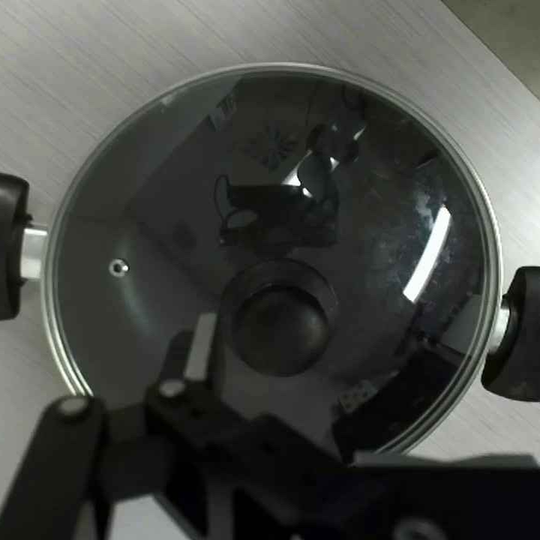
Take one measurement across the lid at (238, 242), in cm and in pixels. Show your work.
True size: about 23.5 cm
Edges: (62, 204), (496, 298)
Size in pixels = sqrt((496 - 62)^2 + (298 - 204)^2) = 444 px
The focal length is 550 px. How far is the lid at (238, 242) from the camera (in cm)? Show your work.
Distance from the camera = focal length * true size / size in pixels = 550 * 23.5 / 444 = 29.1 cm
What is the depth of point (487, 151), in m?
0.390
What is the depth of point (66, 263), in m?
0.290
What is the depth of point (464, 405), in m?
0.448
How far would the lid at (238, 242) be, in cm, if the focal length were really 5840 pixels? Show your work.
Distance from the camera = focal length * true size / size in pixels = 5840 * 23.5 / 444 = 309.1 cm
